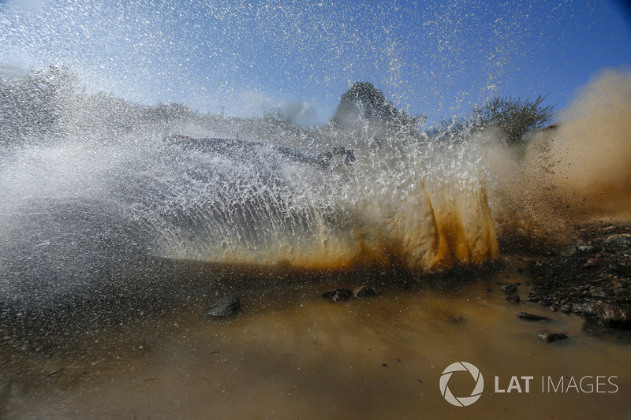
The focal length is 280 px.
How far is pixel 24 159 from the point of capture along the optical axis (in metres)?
3.60

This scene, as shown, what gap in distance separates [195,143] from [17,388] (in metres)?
3.45

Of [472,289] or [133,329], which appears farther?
[472,289]

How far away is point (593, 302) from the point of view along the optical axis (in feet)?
7.20

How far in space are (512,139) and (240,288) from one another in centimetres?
1553

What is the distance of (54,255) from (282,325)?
251cm

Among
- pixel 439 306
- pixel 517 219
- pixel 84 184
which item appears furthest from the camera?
pixel 517 219

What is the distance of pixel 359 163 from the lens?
3221mm

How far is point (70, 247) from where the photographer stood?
2.92 metres

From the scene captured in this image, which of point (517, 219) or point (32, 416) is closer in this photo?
point (32, 416)

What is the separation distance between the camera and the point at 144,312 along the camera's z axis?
235 centimetres

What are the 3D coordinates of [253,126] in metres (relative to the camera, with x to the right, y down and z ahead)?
(-2.40, -3.25, 10.88)

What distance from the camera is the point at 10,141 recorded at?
3.84 metres

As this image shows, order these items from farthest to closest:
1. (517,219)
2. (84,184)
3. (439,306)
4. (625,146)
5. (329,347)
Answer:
(625,146) → (517,219) → (84,184) → (439,306) → (329,347)

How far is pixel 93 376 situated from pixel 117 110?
713 centimetres

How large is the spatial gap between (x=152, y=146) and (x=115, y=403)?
360 centimetres

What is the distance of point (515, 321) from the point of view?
2121 mm

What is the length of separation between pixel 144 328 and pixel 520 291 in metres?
3.31

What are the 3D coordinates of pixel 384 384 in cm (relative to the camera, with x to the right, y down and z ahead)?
(36, 92, 148)

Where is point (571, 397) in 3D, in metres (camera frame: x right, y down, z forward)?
(1.22, 0.89, 1.33)

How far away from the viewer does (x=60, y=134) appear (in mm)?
4348

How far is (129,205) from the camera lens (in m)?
3.29

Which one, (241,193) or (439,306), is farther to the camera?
(241,193)
